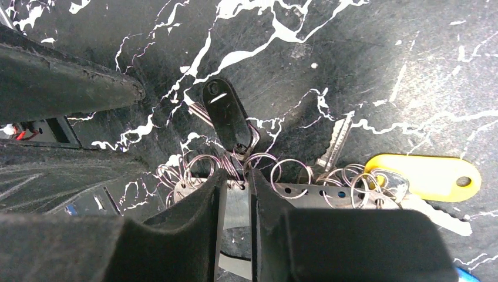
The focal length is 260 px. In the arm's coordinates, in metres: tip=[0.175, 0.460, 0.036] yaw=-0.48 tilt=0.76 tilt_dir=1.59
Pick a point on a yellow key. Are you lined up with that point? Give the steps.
Yellow key: at (443, 178)
Going straight down, the gripper lands at: (248, 165)
Error right in the picture ≈ 0.104 m
Error up in the picture ≈ 0.006 m, after correcting for the viewing angle (in raw pixels, the point is below the landing spot)
Picture right, in the arm's axes = (cos(yaw), sin(yaw)) = (cos(-0.48), sin(-0.48)) = (0.887, -0.462)
Picture up, in the arm's axes = (-sin(yaw), cos(yaw)) = (0.462, 0.887)
Move = error right × picture right + error up × picture up = 0.104 × (0.887, -0.462) + 0.006 × (0.462, 0.887) = (0.095, -0.043) m
New position = tip + move = (0.175, 0.460) + (0.095, -0.043) = (0.270, 0.417) m
Length of the move = √(0.095² + (-0.043)²) = 0.104 m
Lined up (within 0.02 m)? 0.104 ≥ 0.02, so no
